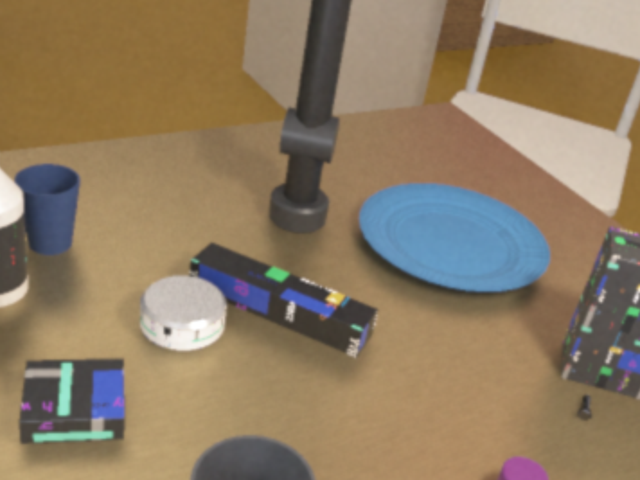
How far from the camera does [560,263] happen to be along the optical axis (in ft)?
3.497

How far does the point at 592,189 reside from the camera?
5.857ft

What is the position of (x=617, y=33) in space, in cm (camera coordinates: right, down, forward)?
(68.2, -47.4, 193.9)

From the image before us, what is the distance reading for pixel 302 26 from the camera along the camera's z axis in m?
2.773

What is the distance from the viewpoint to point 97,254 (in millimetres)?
939

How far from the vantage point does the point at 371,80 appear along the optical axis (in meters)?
2.852

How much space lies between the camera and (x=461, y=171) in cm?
123.7

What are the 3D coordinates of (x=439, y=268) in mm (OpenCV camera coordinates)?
(143, 34, 1008)

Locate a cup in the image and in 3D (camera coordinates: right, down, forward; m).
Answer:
[49, 209], at (-0.284, -0.032, 0.884)

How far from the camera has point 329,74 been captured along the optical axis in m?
0.940

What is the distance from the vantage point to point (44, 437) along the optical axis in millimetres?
702
